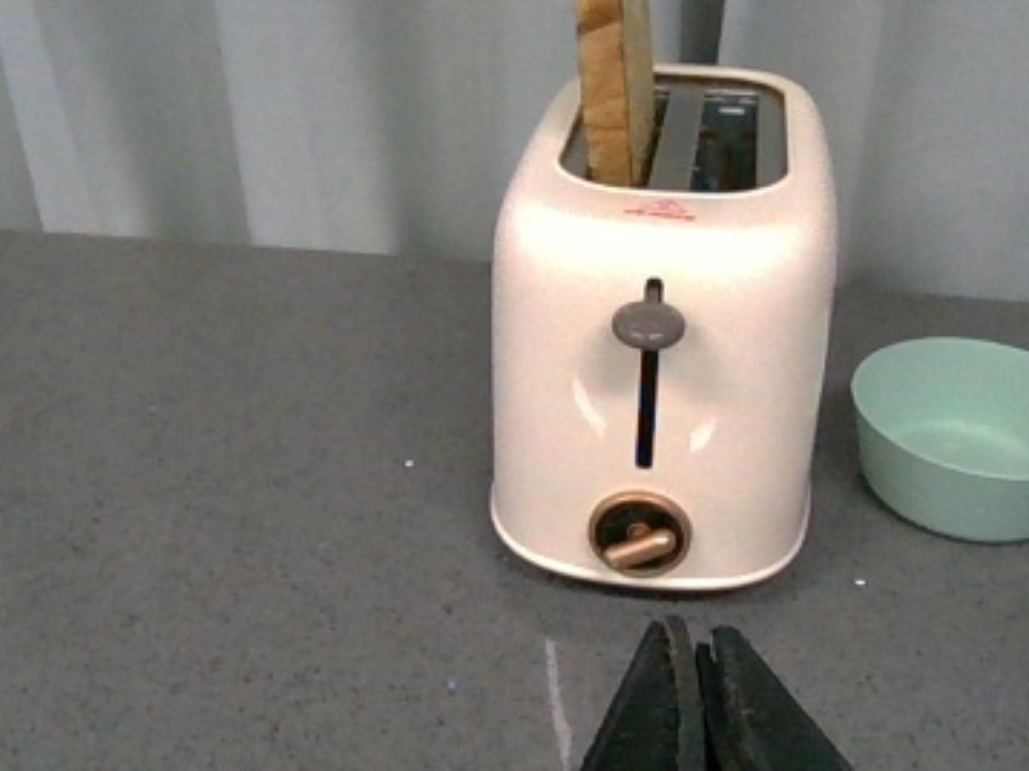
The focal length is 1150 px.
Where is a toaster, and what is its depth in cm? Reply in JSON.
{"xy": [662, 312], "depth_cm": 37.9}
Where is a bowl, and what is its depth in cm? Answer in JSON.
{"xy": [981, 435], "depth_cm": 57.7}
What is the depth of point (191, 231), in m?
0.782
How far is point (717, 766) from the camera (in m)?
0.082
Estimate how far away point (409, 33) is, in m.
0.692
